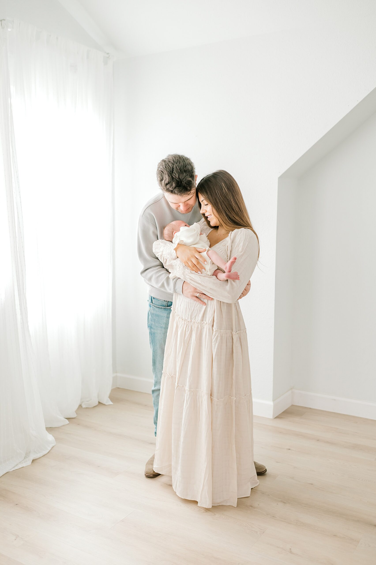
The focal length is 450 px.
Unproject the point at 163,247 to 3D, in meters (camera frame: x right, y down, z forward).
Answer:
(-0.12, -0.17, 2.14)

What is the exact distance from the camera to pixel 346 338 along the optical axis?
124 inches

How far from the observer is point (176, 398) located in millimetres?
2094

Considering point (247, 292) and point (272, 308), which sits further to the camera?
point (272, 308)

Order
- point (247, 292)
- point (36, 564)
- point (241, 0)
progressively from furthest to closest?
point (241, 0) > point (247, 292) > point (36, 564)

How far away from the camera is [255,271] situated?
3086 mm

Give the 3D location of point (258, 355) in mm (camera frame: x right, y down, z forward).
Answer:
(485, 507, 3123)

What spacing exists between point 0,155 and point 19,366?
1163mm

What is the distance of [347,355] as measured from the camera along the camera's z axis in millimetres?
3145

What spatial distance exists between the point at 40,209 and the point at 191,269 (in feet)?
4.27

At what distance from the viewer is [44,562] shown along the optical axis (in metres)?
1.72

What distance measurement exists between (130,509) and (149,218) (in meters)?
1.38

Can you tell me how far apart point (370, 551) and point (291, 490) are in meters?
0.49

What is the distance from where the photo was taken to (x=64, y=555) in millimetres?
1760

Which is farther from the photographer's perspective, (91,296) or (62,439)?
(91,296)

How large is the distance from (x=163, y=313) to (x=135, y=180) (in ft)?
4.82

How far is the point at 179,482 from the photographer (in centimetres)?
208

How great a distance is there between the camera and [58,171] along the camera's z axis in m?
2.95

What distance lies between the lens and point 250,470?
2.11 m

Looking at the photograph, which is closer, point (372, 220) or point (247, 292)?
point (247, 292)

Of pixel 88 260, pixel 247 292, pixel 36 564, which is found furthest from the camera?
pixel 88 260

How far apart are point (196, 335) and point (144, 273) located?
18.9 inches

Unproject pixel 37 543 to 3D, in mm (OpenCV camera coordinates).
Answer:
(-607, 1056, 1826)
